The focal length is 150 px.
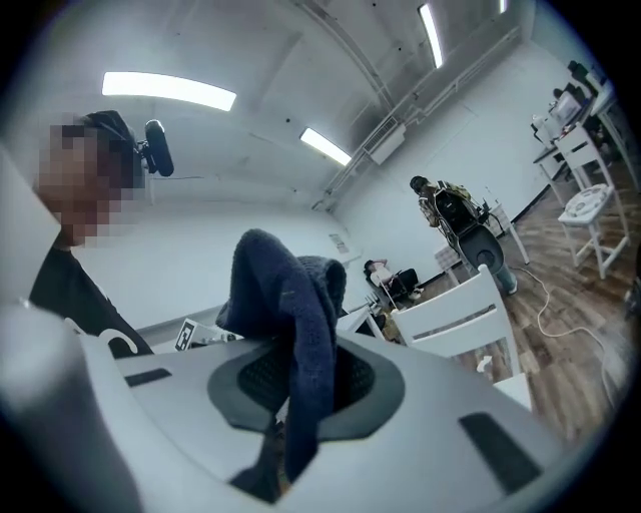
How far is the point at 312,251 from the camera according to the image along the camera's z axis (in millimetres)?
2841

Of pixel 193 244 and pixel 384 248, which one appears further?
pixel 384 248

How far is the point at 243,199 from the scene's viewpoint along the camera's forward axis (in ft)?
7.822

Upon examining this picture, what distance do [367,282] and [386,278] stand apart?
23.89 inches

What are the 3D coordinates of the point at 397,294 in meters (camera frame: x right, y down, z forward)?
(1.771, 0.799, 2.986)

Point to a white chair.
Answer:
(453, 320)

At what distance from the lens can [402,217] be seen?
10.371 ft

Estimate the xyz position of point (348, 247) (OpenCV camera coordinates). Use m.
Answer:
(0.838, -0.223, 3.757)

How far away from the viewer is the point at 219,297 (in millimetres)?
1451

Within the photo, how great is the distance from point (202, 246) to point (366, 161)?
3881 millimetres

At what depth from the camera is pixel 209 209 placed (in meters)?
1.916

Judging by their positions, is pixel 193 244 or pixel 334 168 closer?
pixel 193 244

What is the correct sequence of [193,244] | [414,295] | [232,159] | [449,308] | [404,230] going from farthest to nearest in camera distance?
[404,230], [414,295], [232,159], [193,244], [449,308]

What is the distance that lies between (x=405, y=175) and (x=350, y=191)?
1462 millimetres

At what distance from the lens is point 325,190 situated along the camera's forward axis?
3.286 metres

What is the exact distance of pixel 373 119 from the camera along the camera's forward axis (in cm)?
248.2

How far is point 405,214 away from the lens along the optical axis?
3.106 meters

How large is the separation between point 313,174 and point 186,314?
10.707ft

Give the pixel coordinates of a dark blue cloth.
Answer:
(297, 312)
